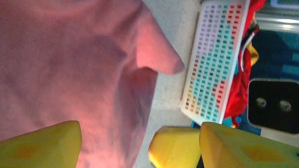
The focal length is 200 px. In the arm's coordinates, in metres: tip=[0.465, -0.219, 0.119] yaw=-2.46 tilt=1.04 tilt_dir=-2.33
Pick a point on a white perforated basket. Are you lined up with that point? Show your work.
White perforated basket: pixel (212, 56)
Spot straight below the gripper: (38, 89)
Offset right in the picture ≈ 0.364 m
Offset up in the picture ≈ -0.077 m (measured parallel to the ground, though from here the point appears above the landing spot)
Picture right, in the arm's axes = (cos(yaw), sin(yaw)) = (cos(-2.46), sin(-2.46)) = (-0.777, -0.630)
Picture up, in the arm's axes = (-sin(yaw), cos(yaw)) = (0.630, -0.777)
Move = offset right × picture right + offset up × picture up = 0.364 × (-0.777, -0.630) + (-0.077) × (0.630, -0.777) = (-0.331, -0.169) m
Target = tip + move = (0.465, -0.219) + (-0.331, -0.169) = (0.134, -0.388) m
Distance to move = √((-0.331)² + (-0.169)²) = 0.372 m
Lined up (within 0.02 m)? 0.372 ≥ 0.02, so no
